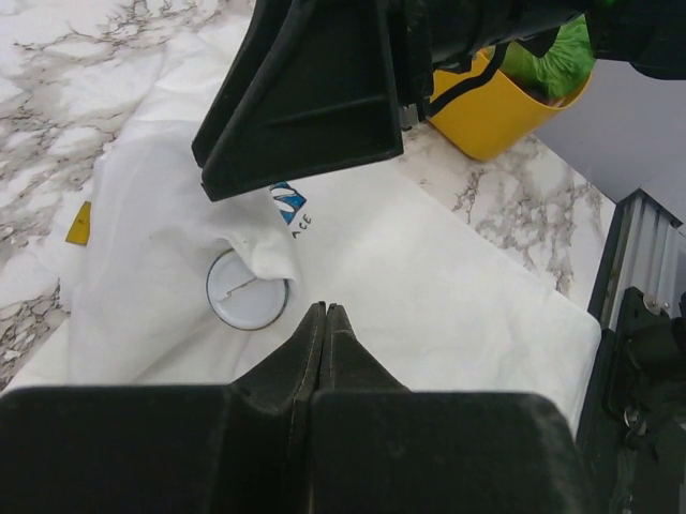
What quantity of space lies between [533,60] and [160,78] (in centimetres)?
41.5

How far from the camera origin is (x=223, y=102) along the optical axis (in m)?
0.196

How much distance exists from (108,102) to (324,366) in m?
0.403

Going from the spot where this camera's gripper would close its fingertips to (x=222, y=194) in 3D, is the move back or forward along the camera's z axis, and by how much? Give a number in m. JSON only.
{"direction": "forward", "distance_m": 0.020}

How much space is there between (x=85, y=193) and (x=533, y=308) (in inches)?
18.13

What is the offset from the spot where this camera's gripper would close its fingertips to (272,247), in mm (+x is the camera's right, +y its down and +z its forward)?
(-30, -26, 60)

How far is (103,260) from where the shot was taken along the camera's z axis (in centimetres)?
23.8

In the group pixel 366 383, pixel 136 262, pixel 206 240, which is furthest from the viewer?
pixel 136 262

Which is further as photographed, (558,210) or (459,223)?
(558,210)

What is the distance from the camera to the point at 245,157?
16.5 centimetres

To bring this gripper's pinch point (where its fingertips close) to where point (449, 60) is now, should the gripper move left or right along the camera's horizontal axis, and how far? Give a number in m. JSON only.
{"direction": "right", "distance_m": 0.053}

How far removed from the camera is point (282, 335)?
0.336 meters

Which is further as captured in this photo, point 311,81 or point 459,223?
point 459,223

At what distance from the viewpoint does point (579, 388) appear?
452 mm

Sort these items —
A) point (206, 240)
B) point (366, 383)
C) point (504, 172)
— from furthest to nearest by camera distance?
point (504, 172) → point (206, 240) → point (366, 383)

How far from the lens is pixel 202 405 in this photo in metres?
0.033

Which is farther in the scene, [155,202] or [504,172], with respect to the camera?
[504,172]

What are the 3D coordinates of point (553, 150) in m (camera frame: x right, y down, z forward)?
(0.347, -0.187, 0.696)

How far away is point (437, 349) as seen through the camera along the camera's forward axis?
401 mm

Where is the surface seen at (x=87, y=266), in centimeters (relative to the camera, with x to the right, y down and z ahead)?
(-15.5, 0.2, 25.0)

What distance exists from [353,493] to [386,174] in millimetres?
468

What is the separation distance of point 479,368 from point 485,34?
1.029 ft

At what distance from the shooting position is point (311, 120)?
16.4 centimetres

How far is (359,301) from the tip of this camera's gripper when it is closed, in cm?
24.5

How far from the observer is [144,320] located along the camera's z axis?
23.1 centimetres

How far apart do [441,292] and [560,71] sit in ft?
0.984

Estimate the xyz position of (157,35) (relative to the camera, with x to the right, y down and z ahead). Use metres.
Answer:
(-0.202, -0.242, 0.445)
